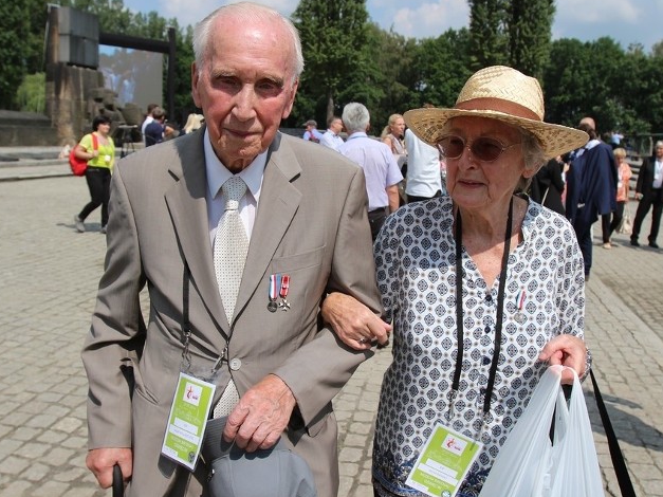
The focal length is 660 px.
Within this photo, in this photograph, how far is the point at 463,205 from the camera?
1901mm

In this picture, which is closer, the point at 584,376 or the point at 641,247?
the point at 584,376

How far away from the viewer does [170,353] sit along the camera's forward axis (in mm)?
1806

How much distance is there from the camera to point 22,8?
5762cm

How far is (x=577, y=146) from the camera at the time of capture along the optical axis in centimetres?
214

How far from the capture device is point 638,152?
118 feet

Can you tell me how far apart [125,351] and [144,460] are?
0.32m

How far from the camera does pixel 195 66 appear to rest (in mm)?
1819

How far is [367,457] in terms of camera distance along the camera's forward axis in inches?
160

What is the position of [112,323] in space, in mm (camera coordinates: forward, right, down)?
(1890, -625, 213)

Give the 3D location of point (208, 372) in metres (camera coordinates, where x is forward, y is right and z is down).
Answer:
(1.74, -0.32, 0.33)

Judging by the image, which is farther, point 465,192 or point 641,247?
point 641,247

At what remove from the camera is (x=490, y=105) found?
1.89 meters

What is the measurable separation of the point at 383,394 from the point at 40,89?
6315 centimetres

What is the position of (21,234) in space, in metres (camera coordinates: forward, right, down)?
(11.19, -5.25, -0.24)

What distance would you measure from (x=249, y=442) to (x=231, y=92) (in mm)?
889

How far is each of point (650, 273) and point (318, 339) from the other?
1038 centimetres

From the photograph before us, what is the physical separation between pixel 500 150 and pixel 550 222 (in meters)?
0.30

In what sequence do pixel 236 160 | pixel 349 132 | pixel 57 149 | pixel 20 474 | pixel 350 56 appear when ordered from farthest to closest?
1. pixel 350 56
2. pixel 57 149
3. pixel 349 132
4. pixel 20 474
5. pixel 236 160

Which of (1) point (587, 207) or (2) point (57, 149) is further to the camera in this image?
(2) point (57, 149)

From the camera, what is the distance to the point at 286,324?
1.79 m

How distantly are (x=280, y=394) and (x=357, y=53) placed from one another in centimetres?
4775

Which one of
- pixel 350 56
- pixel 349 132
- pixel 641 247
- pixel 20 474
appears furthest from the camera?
pixel 350 56
